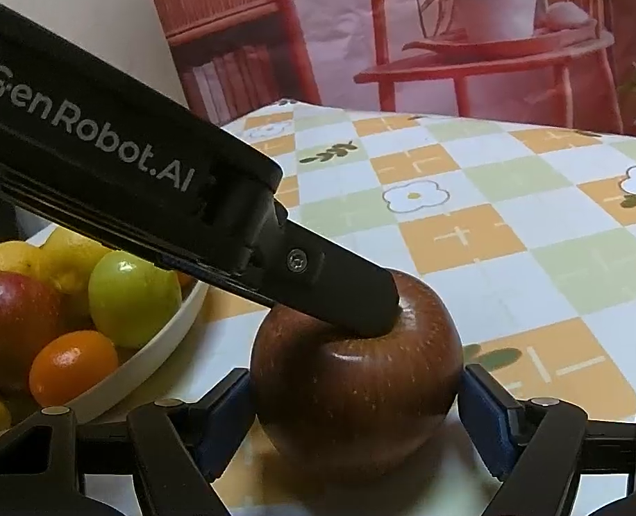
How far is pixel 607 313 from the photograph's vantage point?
187 mm

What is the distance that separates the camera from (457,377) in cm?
12.7

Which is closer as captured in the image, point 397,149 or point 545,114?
point 397,149

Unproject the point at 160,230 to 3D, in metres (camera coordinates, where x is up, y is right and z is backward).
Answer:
(0.004, -0.025, -0.080)

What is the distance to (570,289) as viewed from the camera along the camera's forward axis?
0.676 ft

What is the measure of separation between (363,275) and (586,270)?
0.146 meters

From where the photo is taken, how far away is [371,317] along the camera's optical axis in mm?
119

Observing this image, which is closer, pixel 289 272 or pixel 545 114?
pixel 289 272

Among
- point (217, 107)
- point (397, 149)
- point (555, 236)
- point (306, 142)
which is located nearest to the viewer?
point (555, 236)

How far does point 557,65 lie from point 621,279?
715mm

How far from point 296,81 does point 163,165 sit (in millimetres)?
762

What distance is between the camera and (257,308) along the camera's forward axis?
0.257 metres

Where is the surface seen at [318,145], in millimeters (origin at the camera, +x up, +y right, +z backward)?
(96, 0, -440)

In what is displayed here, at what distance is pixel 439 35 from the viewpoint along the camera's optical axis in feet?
2.484

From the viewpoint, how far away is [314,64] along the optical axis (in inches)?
30.67

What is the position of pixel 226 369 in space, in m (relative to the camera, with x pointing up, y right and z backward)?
(-0.049, -0.041, -0.222)

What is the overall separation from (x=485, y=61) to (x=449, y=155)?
20.40 inches

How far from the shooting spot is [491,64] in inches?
30.64

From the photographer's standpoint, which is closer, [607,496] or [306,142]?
[607,496]

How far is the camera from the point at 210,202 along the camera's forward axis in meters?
0.084

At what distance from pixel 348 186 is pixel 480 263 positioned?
0.450 ft

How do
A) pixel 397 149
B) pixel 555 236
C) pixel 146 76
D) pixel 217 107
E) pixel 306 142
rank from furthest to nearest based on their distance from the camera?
pixel 146 76 > pixel 217 107 > pixel 306 142 > pixel 397 149 > pixel 555 236
